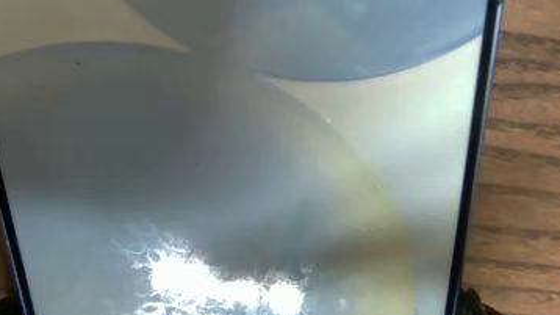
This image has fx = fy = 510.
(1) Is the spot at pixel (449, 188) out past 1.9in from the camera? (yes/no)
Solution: Yes.
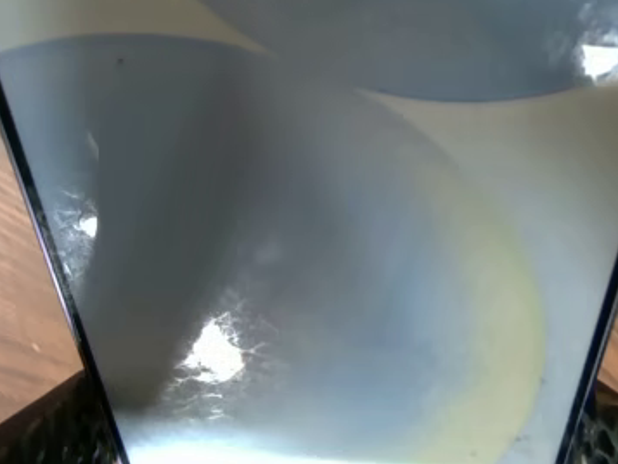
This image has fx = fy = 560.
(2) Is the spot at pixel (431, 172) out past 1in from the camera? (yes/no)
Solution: Yes.
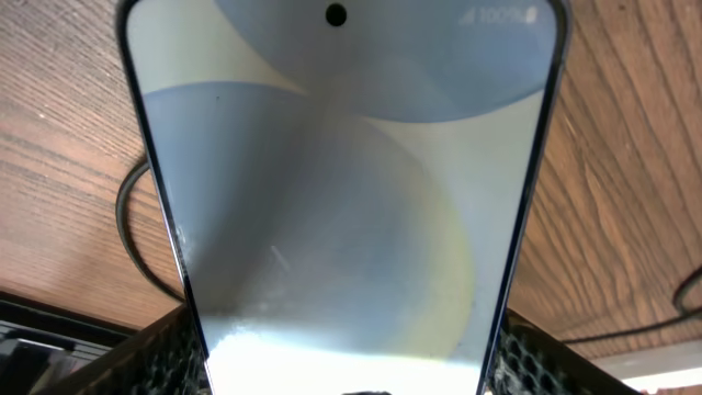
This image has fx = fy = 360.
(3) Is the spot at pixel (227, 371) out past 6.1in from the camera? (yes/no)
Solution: No.
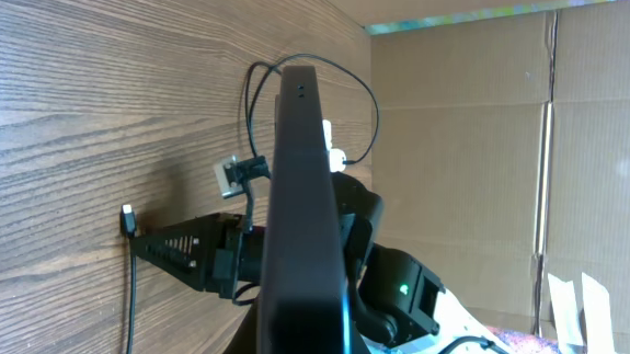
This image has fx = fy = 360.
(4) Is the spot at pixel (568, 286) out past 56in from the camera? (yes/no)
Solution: No.
